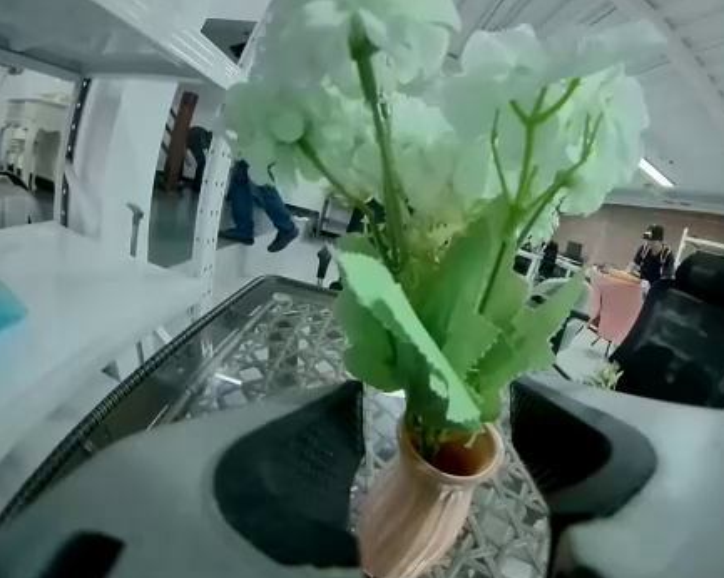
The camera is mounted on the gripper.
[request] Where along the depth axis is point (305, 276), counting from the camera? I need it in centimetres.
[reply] About 237.1 centimeters.
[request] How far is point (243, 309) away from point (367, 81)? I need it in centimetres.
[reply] Roughly 40.8 centimeters.
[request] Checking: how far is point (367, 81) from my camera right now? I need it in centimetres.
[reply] 5.7 centimeters from the camera.
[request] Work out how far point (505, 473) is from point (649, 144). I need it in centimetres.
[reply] The distance is about 434.1 centimeters.
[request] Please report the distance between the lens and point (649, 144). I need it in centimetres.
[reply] Roughly 159.3 centimeters from the viewpoint.
